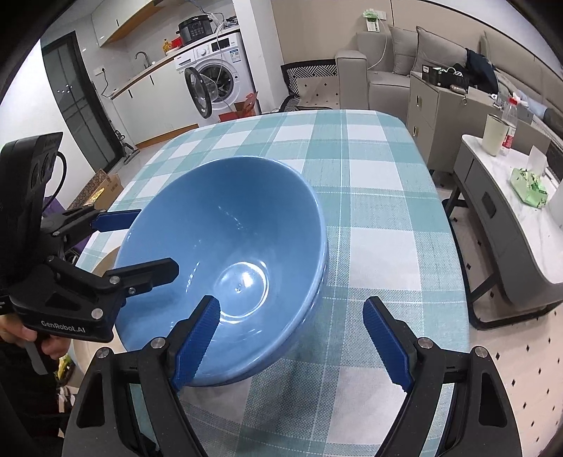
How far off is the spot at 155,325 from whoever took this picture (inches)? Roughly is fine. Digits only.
5

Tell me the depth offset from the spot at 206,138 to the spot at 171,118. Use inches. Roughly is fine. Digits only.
48

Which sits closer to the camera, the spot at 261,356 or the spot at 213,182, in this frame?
spot at 261,356

